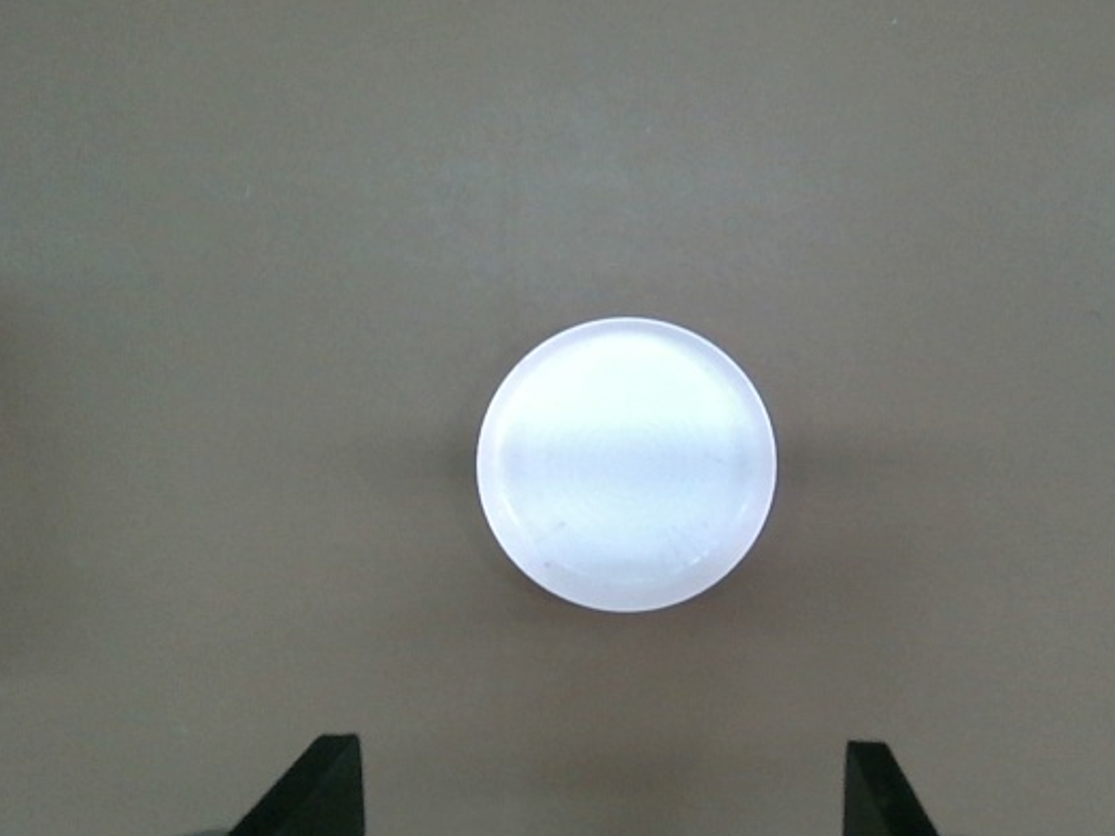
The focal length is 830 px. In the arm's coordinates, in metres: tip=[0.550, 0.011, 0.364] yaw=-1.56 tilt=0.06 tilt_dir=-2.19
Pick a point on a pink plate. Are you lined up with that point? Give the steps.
Pink plate: pixel (626, 464)
Spot straight below the gripper: (615, 469)
Error right in the picture ≈ 0.007 m
Error up in the picture ≈ 0.002 m
Picture right, in the arm's axes = (cos(yaw), sin(yaw)) = (cos(-1.56), sin(-1.56)) = (0.011, -1.000)
Picture up, in the arm's axes = (-sin(yaw), cos(yaw)) = (1.000, 0.011)
Move = error right · picture right + error up · picture up = 0.007 · (0.011, -1.000) + 0.002 · (1.000, 0.011) = (0.002, -0.007) m
Target = tip + move = (0.550, 0.011) + (0.002, -0.007) = (0.552, 0.004) m
Distance to move = √(0.002² + (-0.007)²) = 0.007 m
Lined up (within 0.02 m)? 0.007 < 0.02, so yes
